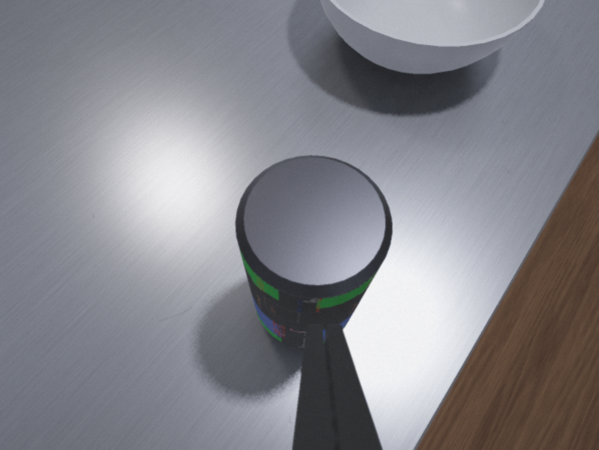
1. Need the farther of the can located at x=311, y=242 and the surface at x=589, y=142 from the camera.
surface at x=589, y=142
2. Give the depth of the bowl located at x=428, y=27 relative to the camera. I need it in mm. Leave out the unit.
392
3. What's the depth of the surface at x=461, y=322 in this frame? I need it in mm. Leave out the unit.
280
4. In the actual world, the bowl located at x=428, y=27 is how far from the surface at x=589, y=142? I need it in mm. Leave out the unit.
170
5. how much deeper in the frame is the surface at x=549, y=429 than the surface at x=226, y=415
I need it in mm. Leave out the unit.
558
